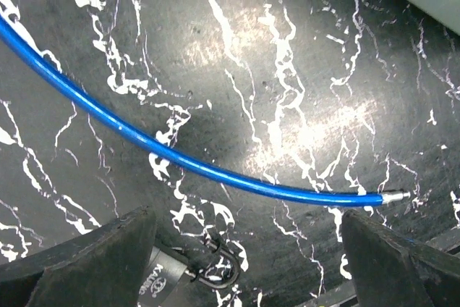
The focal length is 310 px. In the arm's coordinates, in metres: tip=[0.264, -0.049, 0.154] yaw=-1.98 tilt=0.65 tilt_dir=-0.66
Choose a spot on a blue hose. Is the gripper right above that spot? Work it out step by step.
Blue hose: pixel (329, 199)
Where the gripper would land: (221, 158)
Offset right in the picture ≈ 0.102 m
Offset up in the picture ≈ -0.042 m
Picture right, in the arm's axes = (cos(yaw), sin(yaw)) = (cos(-1.98), sin(-1.98)) = (-0.398, -0.917)
Picture up, in the arm's axes = (-sin(yaw), cos(yaw)) = (0.917, -0.398)
Move = offset right * picture right + offset up * picture up = 0.102 * (-0.398, -0.917) + (-0.042) * (0.917, -0.398) = (-0.079, -0.077) m
New position = tip + move = (0.264, -0.049) + (-0.079, -0.077) = (0.185, -0.126) m
Distance to move = sqrt((-0.079)^2 + (-0.077)^2) = 0.110 m
Lined up (within 0.02 m)? 0.110 >= 0.02, so no
